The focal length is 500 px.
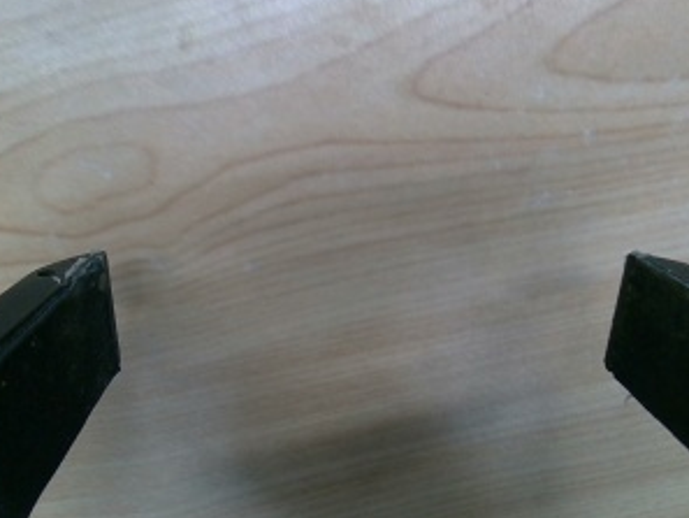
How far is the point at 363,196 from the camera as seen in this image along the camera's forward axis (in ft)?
0.35

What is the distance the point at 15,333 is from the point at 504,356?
0.10 meters

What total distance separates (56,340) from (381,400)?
2.79 inches

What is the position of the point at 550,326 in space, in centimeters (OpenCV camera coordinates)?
(4.6, 1.5, 11.6)

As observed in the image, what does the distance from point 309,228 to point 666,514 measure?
0.374 ft

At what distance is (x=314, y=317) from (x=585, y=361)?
6.3 centimetres

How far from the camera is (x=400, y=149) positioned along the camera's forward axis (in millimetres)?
105

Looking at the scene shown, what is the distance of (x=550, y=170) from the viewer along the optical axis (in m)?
0.11

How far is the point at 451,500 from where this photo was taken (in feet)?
0.40

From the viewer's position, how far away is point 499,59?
0.340ft

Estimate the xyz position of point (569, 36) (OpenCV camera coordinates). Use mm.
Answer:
(45, -45, 104)

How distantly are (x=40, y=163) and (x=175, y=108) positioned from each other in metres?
0.03

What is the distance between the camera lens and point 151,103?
0.10 m

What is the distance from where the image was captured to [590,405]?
0.12 m

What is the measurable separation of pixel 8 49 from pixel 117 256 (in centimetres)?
4.5

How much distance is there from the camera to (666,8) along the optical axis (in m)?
0.11

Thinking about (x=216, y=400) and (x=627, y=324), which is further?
(x=216, y=400)

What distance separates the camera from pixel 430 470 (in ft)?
0.39

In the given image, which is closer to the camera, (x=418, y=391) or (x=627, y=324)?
(x=627, y=324)

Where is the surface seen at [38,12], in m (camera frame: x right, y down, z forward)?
(-0.058, -0.047, 0.091)

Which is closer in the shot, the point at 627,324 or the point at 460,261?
the point at 627,324
